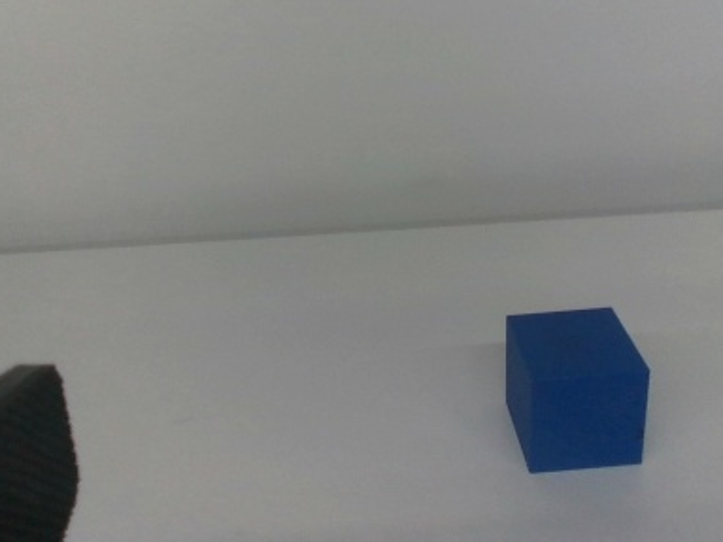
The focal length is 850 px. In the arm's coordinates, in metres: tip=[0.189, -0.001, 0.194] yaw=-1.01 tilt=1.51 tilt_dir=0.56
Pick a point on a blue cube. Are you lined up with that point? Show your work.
Blue cube: at (576, 388)
Where the gripper would land if lowered straight down: below the picture
Gap right in the picture: about 0.078 m
Gap up in the picture: about 0.192 m
Picture right, in the arm's axes = (cos(yaw), sin(yaw)) = (cos(-1.01), sin(-1.01)) = (0.532, -0.847)
Picture up, in the arm's axes = (-sin(yaw), cos(yaw)) = (0.847, 0.532)
Move = gap right * picture right + gap up * picture up = 0.078 * (0.532, -0.847) + 0.192 * (0.847, 0.532) = (0.204, 0.036) m
New position = tip + move = (0.189, -0.001) + (0.204, 0.036) = (0.393, 0.035) m
Distance to move = sqrt(0.204^2 + 0.036^2) = 0.207 m
Lined up (within 0.02 m)? 0.207 >= 0.02, so no
